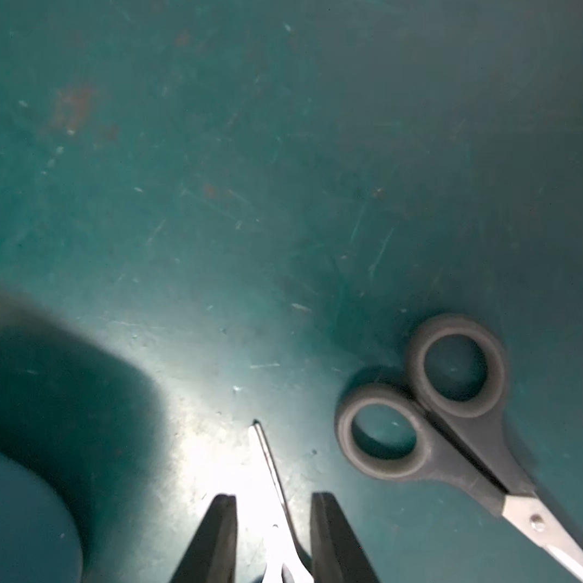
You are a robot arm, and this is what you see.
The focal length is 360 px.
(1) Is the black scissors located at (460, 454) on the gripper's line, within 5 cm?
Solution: no
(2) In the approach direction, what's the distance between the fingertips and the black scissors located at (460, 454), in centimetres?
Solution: 3.5 cm
